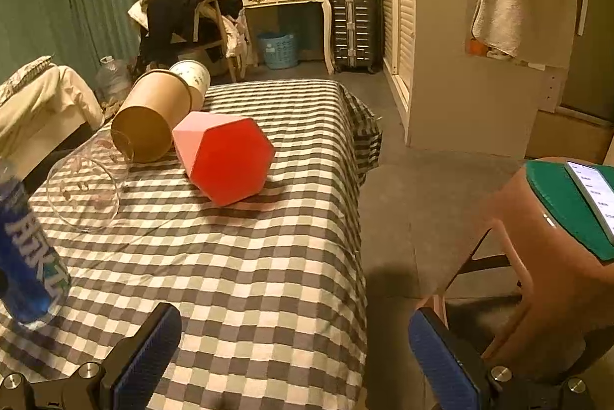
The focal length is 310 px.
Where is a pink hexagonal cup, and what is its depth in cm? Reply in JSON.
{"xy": [225, 154], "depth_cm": 21.1}
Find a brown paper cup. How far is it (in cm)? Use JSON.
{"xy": [156, 103], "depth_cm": 28.2}
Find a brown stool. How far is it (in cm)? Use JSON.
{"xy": [545, 343], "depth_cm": 26.3}
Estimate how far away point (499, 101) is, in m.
1.009
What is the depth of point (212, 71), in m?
2.226
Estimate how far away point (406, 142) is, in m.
1.272
